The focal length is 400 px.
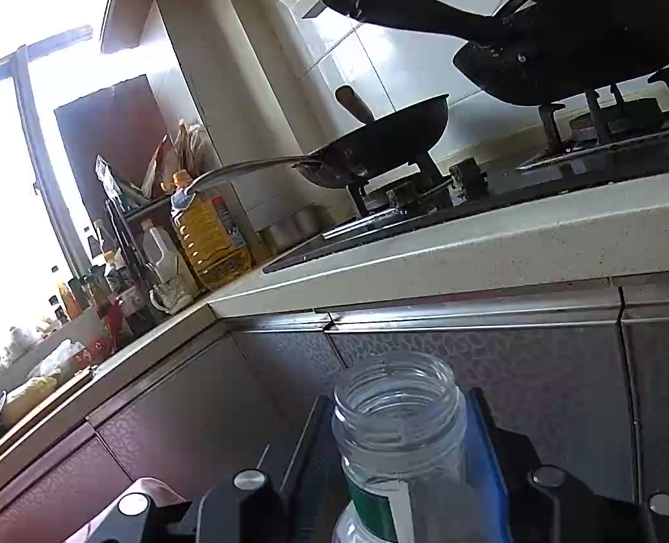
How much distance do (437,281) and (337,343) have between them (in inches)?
9.32

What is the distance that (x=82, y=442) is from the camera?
2.046 ft

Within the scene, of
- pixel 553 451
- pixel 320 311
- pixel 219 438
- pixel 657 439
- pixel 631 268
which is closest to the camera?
pixel 631 268

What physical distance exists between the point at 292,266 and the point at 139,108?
3.937ft

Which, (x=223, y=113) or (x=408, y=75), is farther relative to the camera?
(x=223, y=113)

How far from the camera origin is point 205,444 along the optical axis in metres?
0.767

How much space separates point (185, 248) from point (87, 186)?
0.570 metres

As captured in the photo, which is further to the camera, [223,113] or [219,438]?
[223,113]

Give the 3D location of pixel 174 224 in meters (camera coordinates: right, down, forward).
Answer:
(-0.454, -0.137, 1.051)

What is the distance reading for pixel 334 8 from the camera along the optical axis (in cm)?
23.6

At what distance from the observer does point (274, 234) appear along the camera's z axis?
1085mm

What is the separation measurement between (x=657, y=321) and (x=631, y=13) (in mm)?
291

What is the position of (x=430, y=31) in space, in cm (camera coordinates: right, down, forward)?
(6.8, -19.4, 26.9)

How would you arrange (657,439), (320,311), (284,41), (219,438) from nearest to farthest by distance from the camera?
(657,439), (320,311), (219,438), (284,41)

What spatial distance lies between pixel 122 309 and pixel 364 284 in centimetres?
93.1

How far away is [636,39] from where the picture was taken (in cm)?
25.1

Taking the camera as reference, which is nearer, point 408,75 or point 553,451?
point 553,451

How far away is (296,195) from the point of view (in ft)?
3.890

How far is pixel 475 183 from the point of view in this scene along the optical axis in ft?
1.315

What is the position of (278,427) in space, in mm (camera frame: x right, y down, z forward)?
(-138, 356, 869)

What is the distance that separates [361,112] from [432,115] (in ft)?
0.507

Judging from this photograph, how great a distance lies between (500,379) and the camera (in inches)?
13.07

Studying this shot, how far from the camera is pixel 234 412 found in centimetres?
81.7
